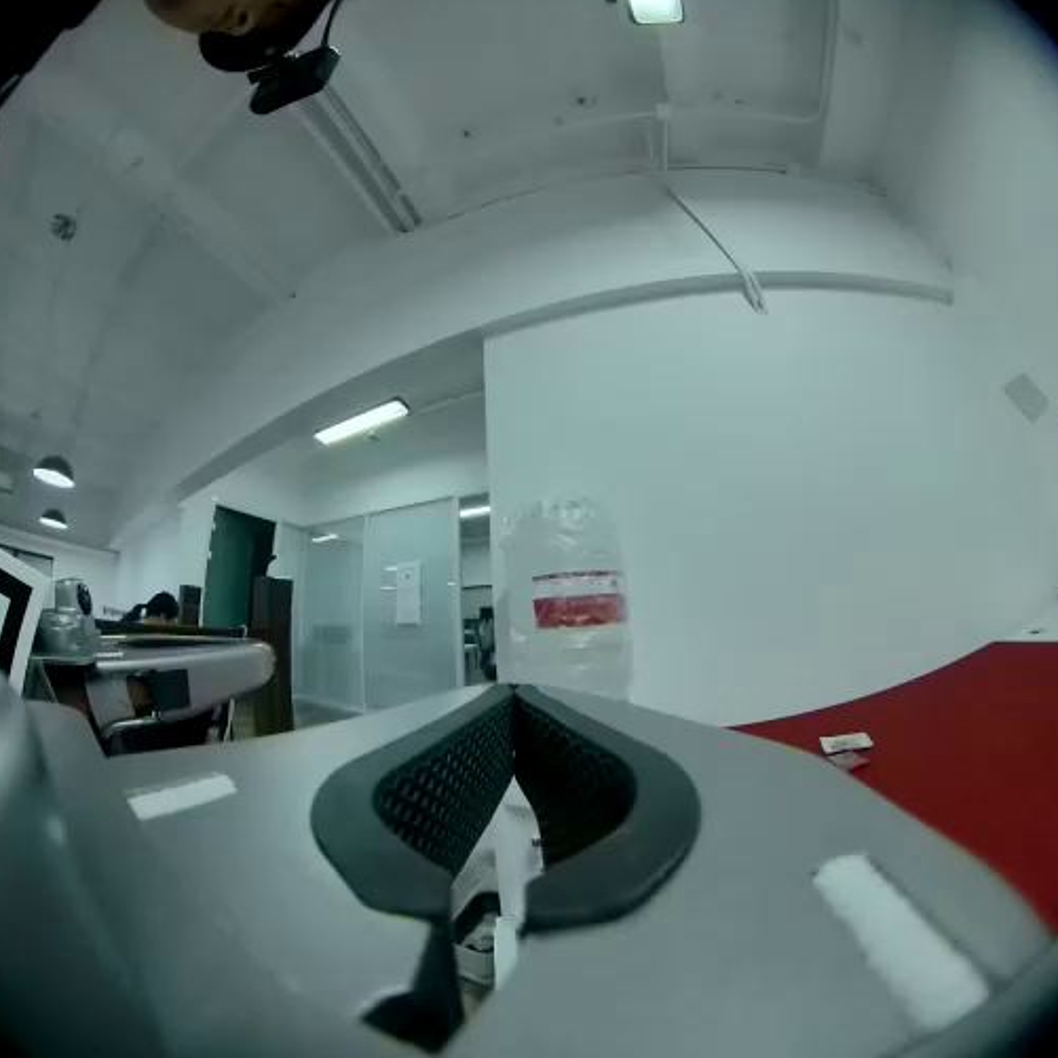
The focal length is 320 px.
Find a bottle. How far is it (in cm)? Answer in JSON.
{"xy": [569, 636], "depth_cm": 53.6}
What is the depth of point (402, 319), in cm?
128.0
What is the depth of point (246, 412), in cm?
158.7
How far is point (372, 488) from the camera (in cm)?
354.3
